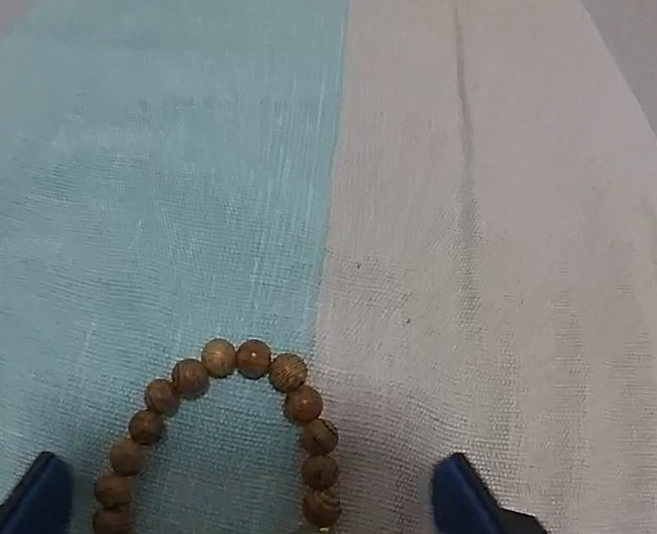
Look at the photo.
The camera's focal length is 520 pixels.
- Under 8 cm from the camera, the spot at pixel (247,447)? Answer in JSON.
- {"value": false}
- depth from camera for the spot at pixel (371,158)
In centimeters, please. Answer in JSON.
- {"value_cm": 15.9}
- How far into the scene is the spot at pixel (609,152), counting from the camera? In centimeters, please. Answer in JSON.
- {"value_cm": 18.6}
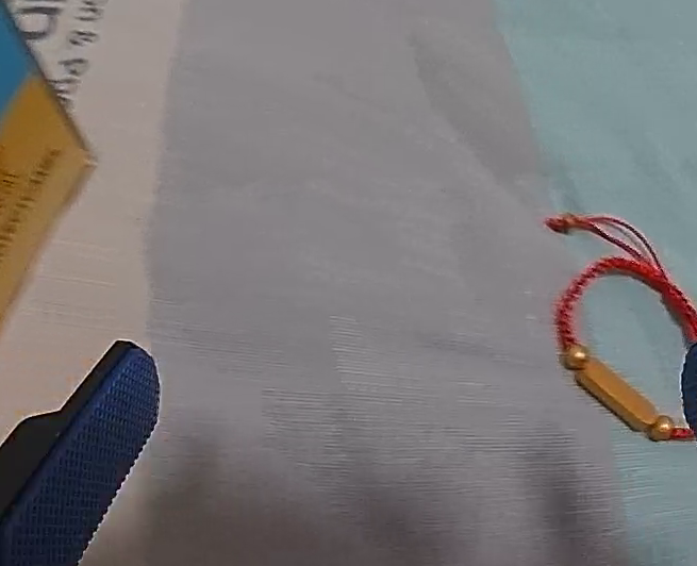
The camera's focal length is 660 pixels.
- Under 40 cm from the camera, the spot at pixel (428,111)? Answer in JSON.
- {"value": true}
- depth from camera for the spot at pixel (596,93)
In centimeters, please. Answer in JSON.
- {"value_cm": 24.6}
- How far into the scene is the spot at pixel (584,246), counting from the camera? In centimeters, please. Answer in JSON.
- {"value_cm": 21.6}
